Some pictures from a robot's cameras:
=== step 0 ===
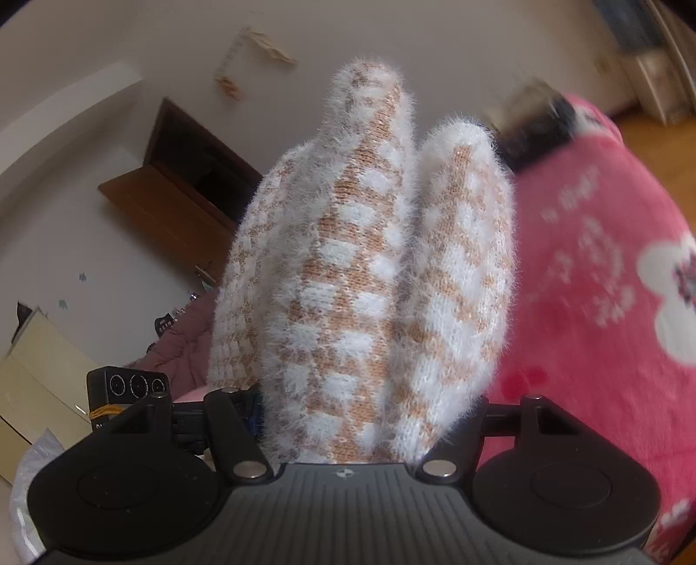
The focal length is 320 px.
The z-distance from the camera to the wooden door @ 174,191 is 2316 millimetres.
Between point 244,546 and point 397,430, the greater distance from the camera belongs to point 397,430.
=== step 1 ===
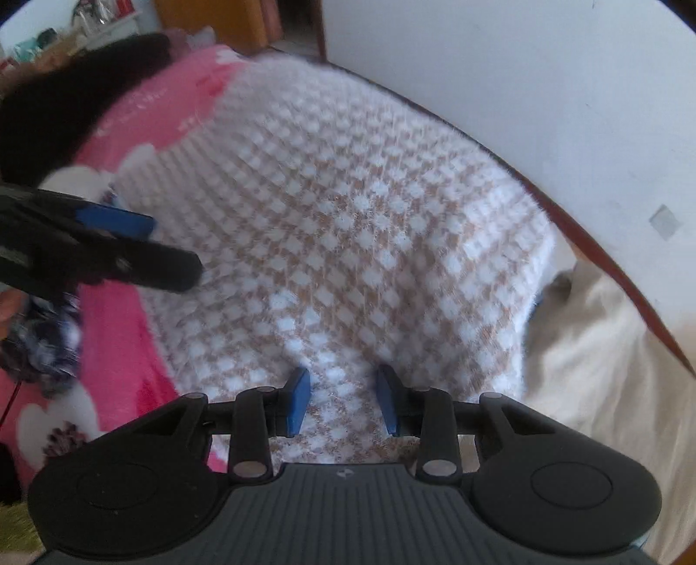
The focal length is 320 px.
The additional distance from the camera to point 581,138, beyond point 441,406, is 528 millimetres.
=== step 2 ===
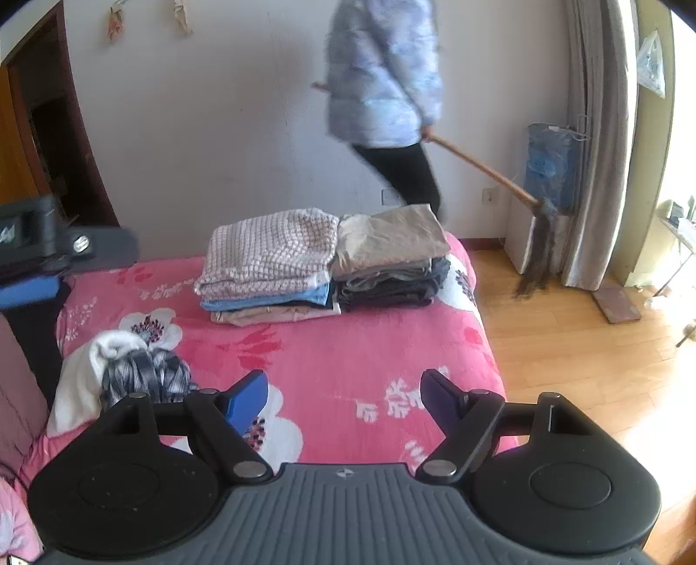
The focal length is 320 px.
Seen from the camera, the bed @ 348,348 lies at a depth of 581 millimetres.
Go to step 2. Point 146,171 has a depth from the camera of 1373 millimetres.
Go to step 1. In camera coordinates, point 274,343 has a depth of 137 millimetres.
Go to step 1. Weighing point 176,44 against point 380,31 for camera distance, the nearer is point 176,44.
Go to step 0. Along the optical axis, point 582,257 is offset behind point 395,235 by 383 millimetres.
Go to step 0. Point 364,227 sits 82 millimetres from the camera.
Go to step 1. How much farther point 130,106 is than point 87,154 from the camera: 75 millimetres.
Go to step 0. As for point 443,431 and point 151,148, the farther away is point 151,148.
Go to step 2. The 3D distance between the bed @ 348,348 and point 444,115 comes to 1107 millimetres.
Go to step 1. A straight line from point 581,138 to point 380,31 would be 825 millimetres long.
